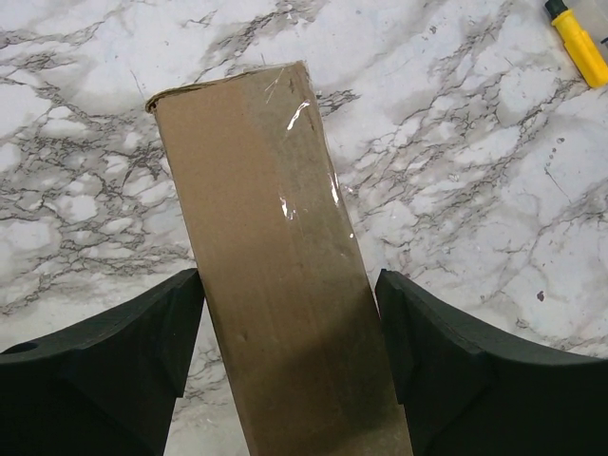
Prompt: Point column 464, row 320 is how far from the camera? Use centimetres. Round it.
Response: 9

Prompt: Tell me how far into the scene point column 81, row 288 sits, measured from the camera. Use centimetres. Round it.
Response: 30

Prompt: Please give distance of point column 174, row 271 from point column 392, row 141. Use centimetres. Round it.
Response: 22

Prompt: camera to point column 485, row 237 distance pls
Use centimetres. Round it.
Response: 35

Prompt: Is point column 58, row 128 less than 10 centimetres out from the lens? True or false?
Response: false

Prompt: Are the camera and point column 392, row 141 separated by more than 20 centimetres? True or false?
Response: true

